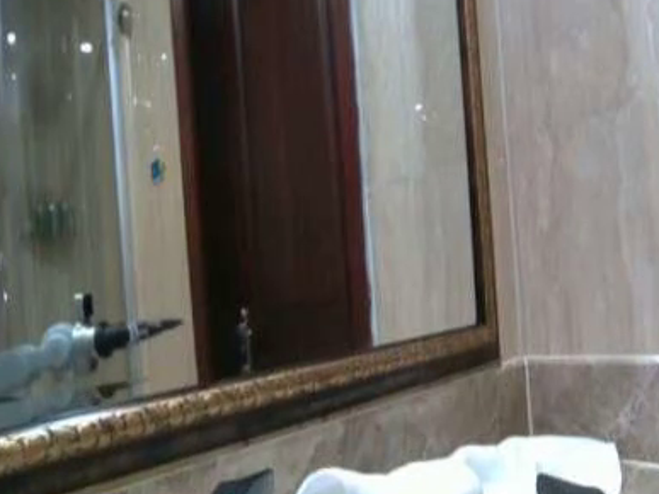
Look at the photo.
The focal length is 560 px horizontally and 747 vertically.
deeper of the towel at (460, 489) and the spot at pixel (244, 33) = the spot at pixel (244, 33)
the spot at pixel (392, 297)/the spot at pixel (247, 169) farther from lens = the spot at pixel (247, 169)
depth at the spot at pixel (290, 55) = 1.57 meters
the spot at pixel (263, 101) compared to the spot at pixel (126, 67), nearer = the spot at pixel (263, 101)
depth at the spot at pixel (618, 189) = 0.81 meters
